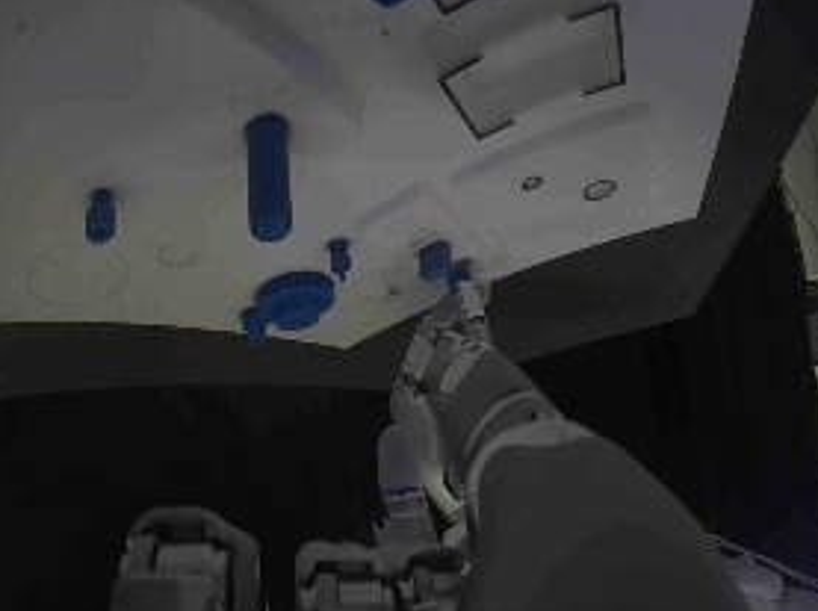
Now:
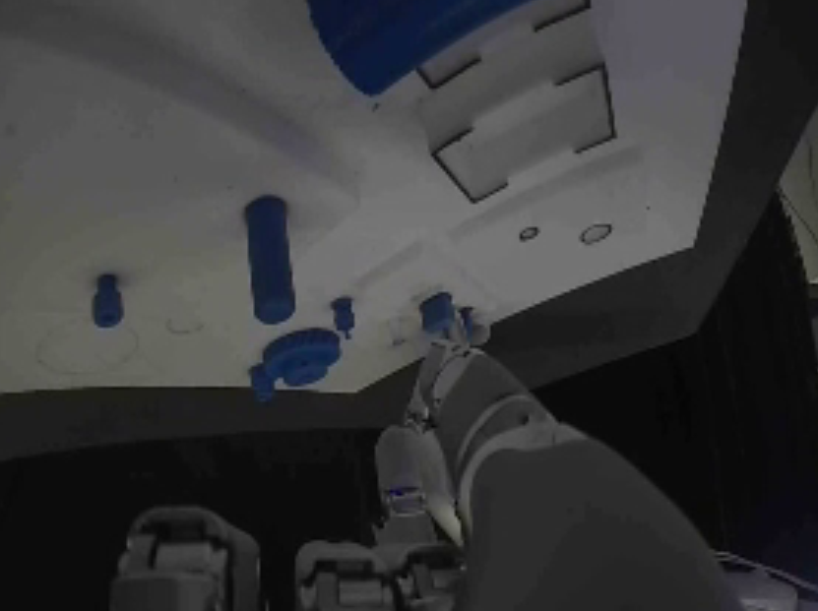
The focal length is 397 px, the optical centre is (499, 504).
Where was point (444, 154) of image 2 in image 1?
[452, 82]
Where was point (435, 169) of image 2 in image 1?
[442, 99]
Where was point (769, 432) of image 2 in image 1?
[760, 423]
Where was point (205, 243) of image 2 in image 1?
[203, 162]
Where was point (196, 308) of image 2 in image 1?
[190, 236]
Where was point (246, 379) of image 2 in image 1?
[237, 323]
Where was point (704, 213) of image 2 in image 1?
[708, 183]
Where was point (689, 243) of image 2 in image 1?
[692, 214]
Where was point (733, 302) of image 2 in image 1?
[731, 291]
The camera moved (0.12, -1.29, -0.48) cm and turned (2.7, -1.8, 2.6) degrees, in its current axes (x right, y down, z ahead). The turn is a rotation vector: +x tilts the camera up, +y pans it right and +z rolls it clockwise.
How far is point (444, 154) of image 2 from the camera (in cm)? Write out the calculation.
Match in image 1: (452, 82)
Lens distortion: too large to triangulate
Estimated depth: about 12.0 cm
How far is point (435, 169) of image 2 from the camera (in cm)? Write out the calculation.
Match in image 1: (442, 99)
Lens distortion: too large to triangulate
Estimated depth: about 14.7 cm
